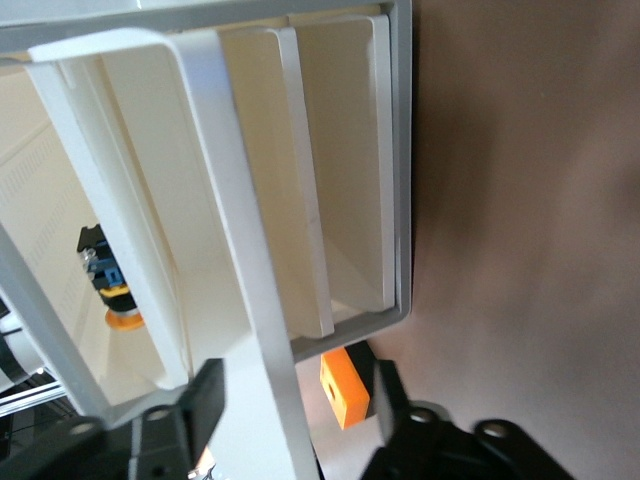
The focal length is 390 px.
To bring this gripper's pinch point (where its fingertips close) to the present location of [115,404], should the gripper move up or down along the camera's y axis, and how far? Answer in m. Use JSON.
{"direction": "down", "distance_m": 0.051}

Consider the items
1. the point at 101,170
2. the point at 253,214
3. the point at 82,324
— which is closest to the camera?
the point at 253,214

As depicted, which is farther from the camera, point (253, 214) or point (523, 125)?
point (523, 125)

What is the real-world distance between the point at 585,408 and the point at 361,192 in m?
0.22

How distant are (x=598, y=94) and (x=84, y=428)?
227 mm

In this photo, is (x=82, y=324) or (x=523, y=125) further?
(x=82, y=324)

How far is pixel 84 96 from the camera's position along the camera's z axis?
23.1 centimetres

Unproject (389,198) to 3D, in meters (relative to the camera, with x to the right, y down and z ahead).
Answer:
(0.055, -0.038, 0.320)

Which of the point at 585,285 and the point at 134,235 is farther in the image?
the point at 134,235

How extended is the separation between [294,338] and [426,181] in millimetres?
184

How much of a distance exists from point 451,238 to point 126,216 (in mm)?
229

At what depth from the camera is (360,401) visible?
17.51 inches

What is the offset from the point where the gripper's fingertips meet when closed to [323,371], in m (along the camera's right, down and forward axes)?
(0.011, 0.100, 0.331)

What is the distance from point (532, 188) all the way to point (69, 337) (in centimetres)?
28.2

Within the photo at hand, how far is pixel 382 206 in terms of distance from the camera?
1.074 ft

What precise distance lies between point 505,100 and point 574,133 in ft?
0.15

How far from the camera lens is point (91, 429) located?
109mm

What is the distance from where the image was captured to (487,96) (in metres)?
0.22

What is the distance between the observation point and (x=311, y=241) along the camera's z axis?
0.31m

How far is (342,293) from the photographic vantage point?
378mm

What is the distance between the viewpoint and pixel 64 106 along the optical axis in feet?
0.68

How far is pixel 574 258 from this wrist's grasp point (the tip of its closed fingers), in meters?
0.15

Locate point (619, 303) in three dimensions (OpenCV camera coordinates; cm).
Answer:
(13.9, 2.8, 18.1)

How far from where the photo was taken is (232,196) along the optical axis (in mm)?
127

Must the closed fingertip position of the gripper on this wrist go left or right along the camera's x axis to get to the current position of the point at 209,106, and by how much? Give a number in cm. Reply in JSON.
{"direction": "left", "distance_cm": 2.4}

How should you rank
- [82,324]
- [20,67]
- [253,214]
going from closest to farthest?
[253,214], [20,67], [82,324]

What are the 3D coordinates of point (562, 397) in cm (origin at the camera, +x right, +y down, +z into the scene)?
(14.2, 9.1, 22.7)
